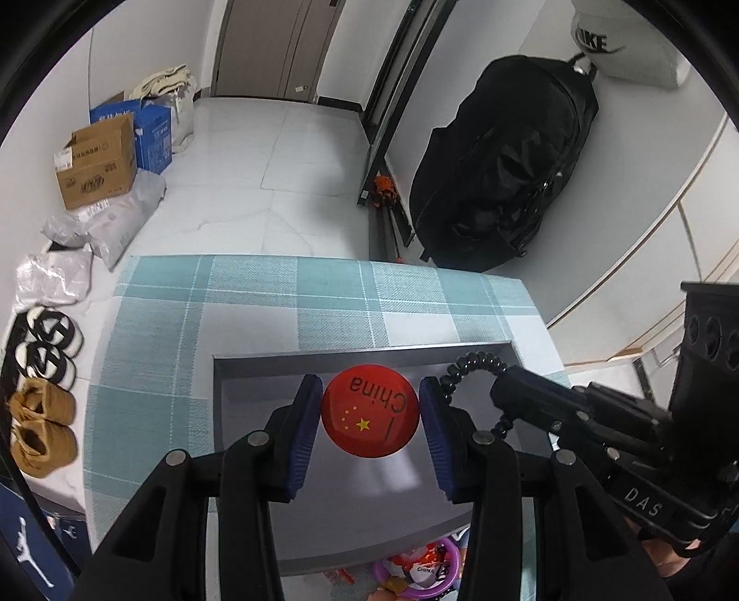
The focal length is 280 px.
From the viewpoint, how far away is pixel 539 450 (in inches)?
5.60

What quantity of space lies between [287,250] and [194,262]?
0.631m

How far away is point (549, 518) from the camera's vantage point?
1.77 inches

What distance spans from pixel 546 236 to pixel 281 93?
7.112 feet

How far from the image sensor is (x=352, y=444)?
0.103 meters

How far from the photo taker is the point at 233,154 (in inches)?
40.62

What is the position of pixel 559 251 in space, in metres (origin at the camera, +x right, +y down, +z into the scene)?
(0.326, -0.111, 0.400)

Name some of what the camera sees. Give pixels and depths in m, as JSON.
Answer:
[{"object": "grey tray", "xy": [258, 365], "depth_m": 0.125}, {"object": "teal-and-white plaid cloth", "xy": [258, 300], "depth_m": 0.205}, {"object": "red badge", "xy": [370, 411], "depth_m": 0.107}]

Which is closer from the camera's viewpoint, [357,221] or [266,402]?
[266,402]

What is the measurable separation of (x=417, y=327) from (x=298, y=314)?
10.0 cm

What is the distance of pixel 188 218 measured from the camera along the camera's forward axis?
75.4cm

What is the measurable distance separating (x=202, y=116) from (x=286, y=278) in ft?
5.977

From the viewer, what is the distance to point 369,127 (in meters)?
1.594

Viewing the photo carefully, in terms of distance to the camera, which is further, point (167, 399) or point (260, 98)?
point (260, 98)

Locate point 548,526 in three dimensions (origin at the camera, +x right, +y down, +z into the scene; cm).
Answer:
(4.3, 5.0, 4.3)

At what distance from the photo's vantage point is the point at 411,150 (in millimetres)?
967

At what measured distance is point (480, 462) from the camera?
6.5 centimetres

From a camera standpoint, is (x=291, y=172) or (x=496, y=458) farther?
(x=291, y=172)
